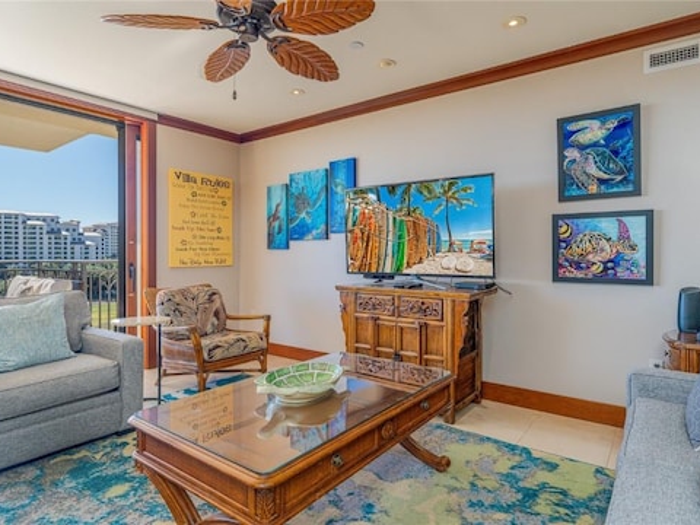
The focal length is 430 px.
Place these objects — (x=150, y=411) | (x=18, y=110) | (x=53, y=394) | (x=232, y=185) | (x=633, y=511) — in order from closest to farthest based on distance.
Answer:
(x=633, y=511)
(x=150, y=411)
(x=53, y=394)
(x=18, y=110)
(x=232, y=185)

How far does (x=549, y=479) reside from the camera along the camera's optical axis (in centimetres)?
215

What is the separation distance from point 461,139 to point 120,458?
10.4 feet

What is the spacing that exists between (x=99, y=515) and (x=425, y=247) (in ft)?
8.17

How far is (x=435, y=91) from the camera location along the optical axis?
11.5 feet

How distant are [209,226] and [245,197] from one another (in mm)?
573

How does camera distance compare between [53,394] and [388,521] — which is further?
[53,394]

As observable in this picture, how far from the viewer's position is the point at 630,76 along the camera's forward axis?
8.91 ft

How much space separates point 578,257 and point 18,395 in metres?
3.41

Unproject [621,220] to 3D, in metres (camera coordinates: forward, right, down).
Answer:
(2.71, 1.75, -0.27)

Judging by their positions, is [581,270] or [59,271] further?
[59,271]

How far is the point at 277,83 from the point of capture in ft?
11.5

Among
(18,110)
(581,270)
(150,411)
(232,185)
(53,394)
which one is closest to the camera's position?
(150,411)

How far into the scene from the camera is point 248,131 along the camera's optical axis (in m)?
4.90

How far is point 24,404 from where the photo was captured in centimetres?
226

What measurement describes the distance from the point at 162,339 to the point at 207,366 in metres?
0.59

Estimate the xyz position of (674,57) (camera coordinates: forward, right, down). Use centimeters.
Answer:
(257, 198, -125)

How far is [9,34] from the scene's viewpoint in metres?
2.72

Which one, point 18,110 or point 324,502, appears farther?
point 18,110

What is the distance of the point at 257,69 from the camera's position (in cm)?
320

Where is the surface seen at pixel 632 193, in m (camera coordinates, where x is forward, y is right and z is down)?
(2.68, 1.79, -0.44)

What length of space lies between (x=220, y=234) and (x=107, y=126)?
1.51m

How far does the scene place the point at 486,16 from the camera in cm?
247
